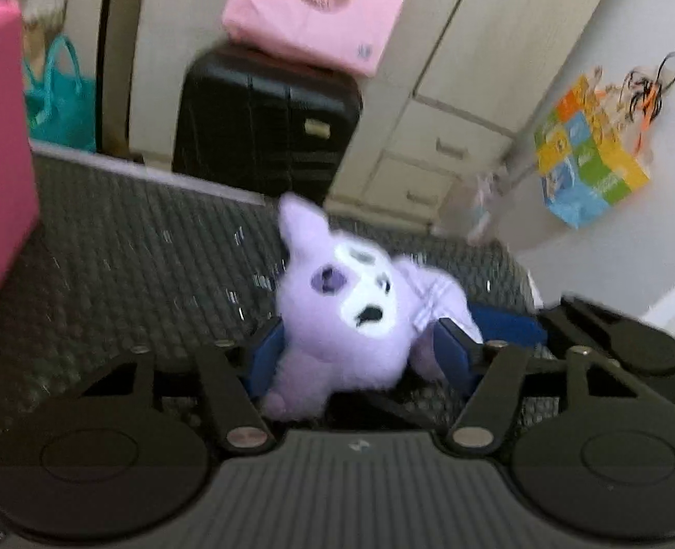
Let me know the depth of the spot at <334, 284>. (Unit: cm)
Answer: 14.6
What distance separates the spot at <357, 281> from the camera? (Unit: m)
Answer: 0.143
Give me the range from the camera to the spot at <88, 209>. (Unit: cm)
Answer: 16.9
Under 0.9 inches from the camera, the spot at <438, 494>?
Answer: nope
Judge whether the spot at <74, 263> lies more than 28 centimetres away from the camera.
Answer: nope
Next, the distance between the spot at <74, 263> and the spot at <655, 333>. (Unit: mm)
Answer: 279
